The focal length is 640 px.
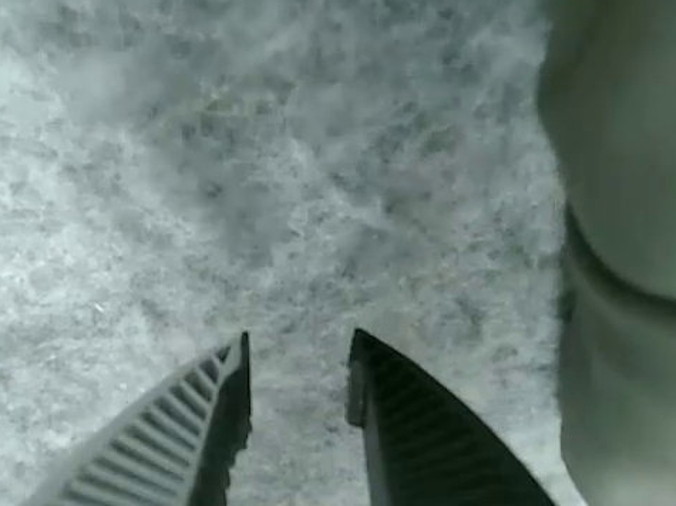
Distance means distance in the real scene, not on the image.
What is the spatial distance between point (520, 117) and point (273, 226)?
0.050 m

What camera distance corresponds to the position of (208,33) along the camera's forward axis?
0.101 m

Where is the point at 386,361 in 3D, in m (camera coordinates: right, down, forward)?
(0.009, 0.020, 0.119)

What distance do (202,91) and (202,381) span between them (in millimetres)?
50

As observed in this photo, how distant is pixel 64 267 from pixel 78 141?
1.20 inches

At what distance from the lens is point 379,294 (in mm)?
140

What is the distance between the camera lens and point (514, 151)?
120mm

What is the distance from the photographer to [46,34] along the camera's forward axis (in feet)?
0.326

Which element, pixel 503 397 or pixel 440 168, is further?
pixel 503 397

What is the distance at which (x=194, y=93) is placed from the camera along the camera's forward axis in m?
0.108

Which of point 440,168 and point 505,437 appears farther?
point 505,437

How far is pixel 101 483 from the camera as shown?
0.287 ft

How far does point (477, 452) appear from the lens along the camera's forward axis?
3.79 inches

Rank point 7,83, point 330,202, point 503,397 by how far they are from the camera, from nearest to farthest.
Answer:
point 7,83, point 330,202, point 503,397

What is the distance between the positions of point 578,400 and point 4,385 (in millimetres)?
131

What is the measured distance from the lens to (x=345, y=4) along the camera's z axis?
3.95 inches

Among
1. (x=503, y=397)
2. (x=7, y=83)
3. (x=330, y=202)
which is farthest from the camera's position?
(x=503, y=397)

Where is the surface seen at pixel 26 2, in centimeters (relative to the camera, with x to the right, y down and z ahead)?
(-4.8, -3.8, 9.6)

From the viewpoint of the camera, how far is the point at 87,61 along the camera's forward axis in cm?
10.3

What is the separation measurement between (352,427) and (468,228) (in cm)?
6.8

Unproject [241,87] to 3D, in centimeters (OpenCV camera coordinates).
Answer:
(-1.6, -2.8, 10.8)

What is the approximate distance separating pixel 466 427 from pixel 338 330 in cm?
4.9

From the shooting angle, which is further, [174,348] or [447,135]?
[174,348]
